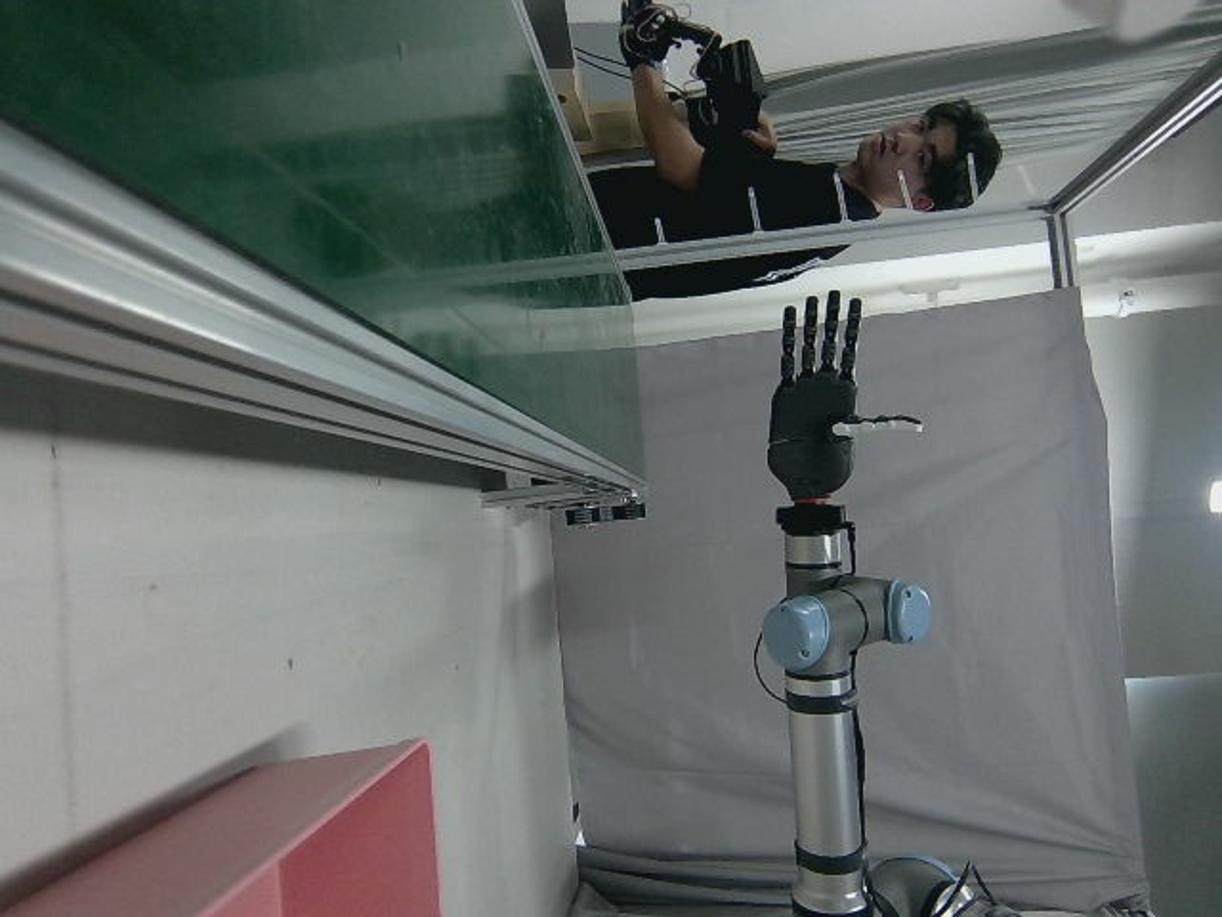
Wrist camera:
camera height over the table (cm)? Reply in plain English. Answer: It's 29.1 cm up.
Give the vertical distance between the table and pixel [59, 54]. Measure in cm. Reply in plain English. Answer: Its height is 20.1 cm.
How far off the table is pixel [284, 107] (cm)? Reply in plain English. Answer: Its height is 20.2 cm.
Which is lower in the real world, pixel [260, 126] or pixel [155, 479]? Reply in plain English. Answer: Pixel [155, 479] is lower.
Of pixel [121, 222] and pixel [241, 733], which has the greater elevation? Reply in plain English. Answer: Pixel [121, 222] is higher.
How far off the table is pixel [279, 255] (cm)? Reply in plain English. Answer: Its height is 20.1 cm.
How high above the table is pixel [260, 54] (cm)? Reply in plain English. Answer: Its height is 20.2 cm.
